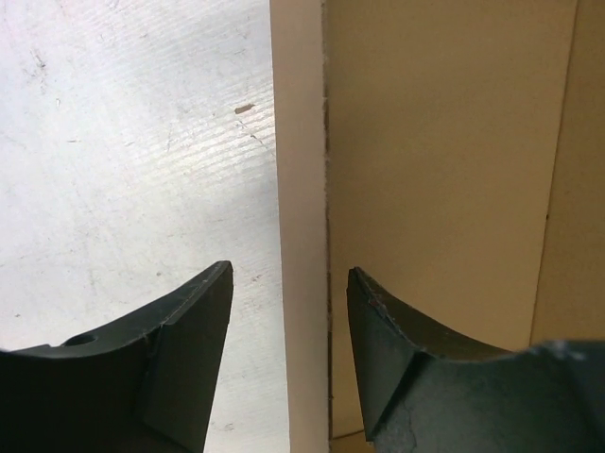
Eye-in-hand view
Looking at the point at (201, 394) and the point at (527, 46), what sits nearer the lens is the point at (201, 394).
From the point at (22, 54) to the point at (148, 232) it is 128 millimetres.
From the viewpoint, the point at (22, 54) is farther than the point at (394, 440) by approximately 141 millimetres.
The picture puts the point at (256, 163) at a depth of 231 millimetres.
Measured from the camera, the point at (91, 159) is 233 millimetres away.
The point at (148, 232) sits 244 millimetres from the camera.
